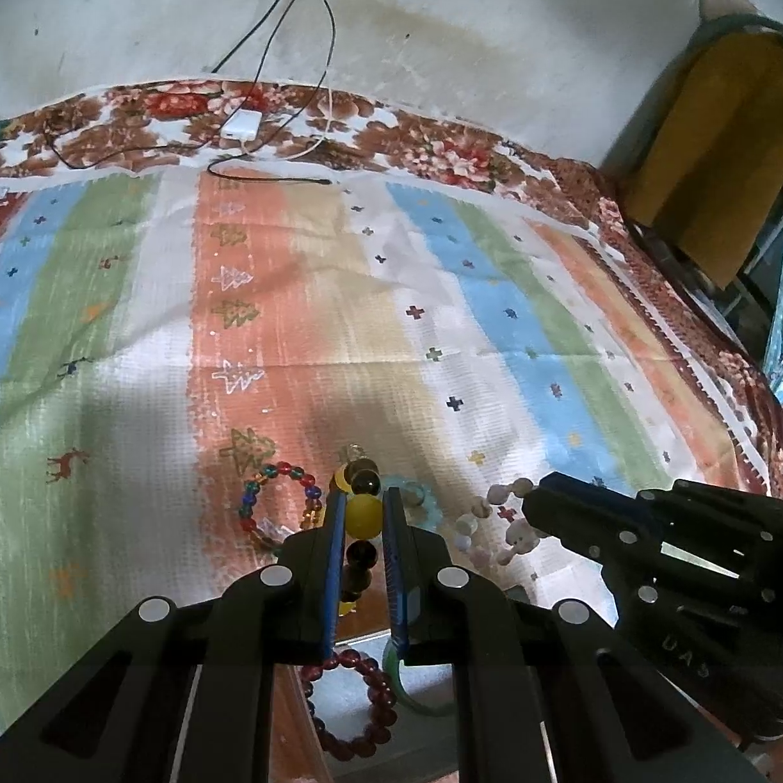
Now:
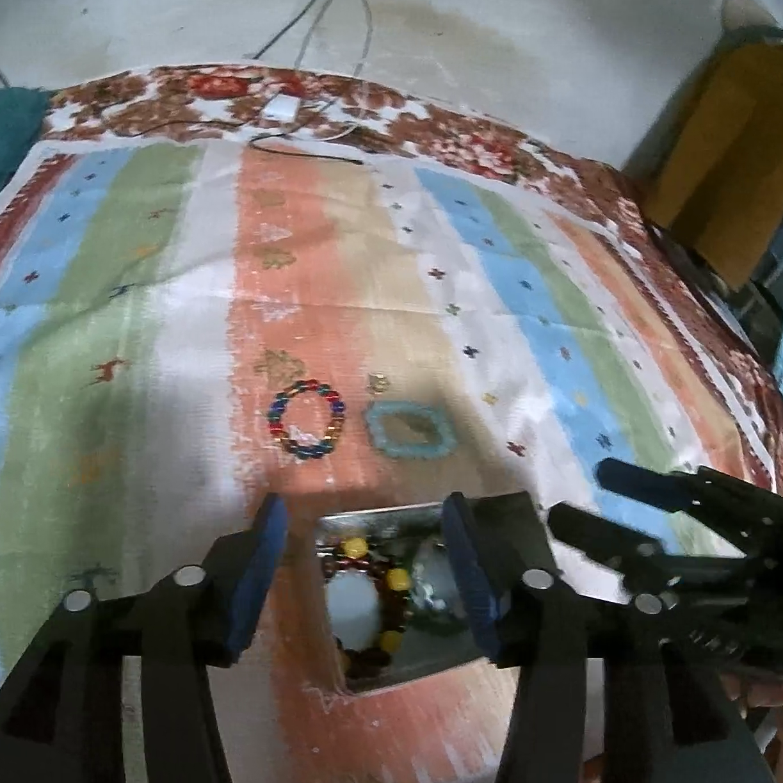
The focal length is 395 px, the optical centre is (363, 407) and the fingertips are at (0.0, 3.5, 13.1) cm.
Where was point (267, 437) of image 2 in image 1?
[240, 536]
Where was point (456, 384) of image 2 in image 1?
[441, 446]
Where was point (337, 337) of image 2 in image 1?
[309, 405]
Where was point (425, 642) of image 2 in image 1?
[416, 727]
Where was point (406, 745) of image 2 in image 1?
out of view
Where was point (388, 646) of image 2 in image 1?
[380, 740]
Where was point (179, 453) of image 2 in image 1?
[150, 561]
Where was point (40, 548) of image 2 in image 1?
[29, 666]
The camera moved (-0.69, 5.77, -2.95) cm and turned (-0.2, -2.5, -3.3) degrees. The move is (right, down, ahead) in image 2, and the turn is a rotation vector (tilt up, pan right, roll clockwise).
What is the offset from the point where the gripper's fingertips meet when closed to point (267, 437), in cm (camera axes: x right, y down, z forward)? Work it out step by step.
Match in image 1: (240, 536)
Lens distortion: too large to triangulate
Estimated depth ≈ 27.2 cm
Right of the camera ≈ -6.7 cm
Down from the camera ≈ 2.2 cm
From the fingertips = (right, down, depth) - fingertips = (-6.7, 2.2, 27.2) - (0.0, 3.5, 13.1) = (-6.7, -1.3, 14.1) cm
Between the fingers? no
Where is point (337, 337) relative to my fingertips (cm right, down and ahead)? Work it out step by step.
Match in image 1: (309, 405)
Lens distortion: small
Without the rotation = (309, 405) rotated by (0.2, 2.5, 3.3) degrees = (327, 401)
Disparity in y = 401 - 337 = 64 px
Pixels from centre = 401 - 407 = -6 px
Depth = (focal length × move down - pixels from centre × move ahead) / disparity = (395 × 5.77 - (-6) × (-2.95)) / 64 = (2279.15 - 17.7) / 64 = 2261.45 / 64 = 35.3 cm
Right of the camera = (x - centre x) × depth / focal length = (337 - 363) × 35.3 / 395 = -2.3 cm
Down from the camera = (y - centre y) × depth / focal length = (337 - 407) × 35.3 / 395 = -6.3 cm
From the fingertips = (right, down, depth) - fingertips = (-2.3, -6.3, 35.3) - (0.0, 3.5, 13.1) = (-2.3, -9.8, 22.2) cm
Between the fingers? no
